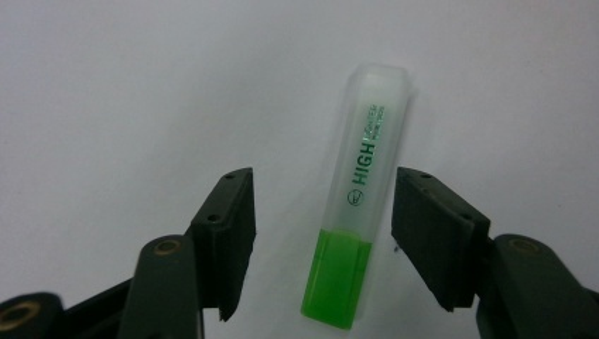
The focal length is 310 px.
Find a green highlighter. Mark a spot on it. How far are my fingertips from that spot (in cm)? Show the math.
Where the fingertips would meet: at (325, 190), depth: about 11.4 cm
Green highlighter: at (375, 100), depth: about 14.8 cm
Forward = object depth - fingertip depth = 14.8 - 11.4 = 3.4 cm
Right of the fingertips: about 2.7 cm
Down from the fingertips: about -4.1 cm
Distance = sqrt(forward^2 + right^2 + down^2) = sqrt(3.4^2 + 2.7^2 + (-4.1)^2) = 6.0 cm
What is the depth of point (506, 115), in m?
0.14
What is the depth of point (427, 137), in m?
0.15
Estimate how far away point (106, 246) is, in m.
0.18
